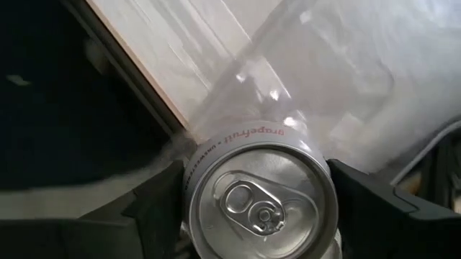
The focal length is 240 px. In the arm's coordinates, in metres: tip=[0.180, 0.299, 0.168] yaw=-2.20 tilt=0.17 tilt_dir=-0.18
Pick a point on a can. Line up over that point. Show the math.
Can: at (261, 202)
Going straight down, the gripper lands at: (256, 170)
Error right in the image: about 0.002 m
Error up in the image: about -0.002 m
Image right, in the arm's axes = (cos(yaw), sin(yaw)) = (cos(-2.20), sin(-2.20)) = (-0.589, -0.808)
Image up, in the arm's axes = (-sin(yaw), cos(yaw)) = (0.808, -0.589)
Move = error right * image right + error up * image up = 0.002 * (-0.589, -0.808) + (-0.002) * (0.808, -0.589) = (-0.003, 0.000) m
Target = tip + move = (0.180, 0.299) + (-0.003, 0.000) = (0.177, 0.299) m
Distance to move = sqrt((-0.003)^2 + 0.000^2) = 0.003 m
Lined up to begin with (within 0.02 m)? 0.003 < 0.02, so yes
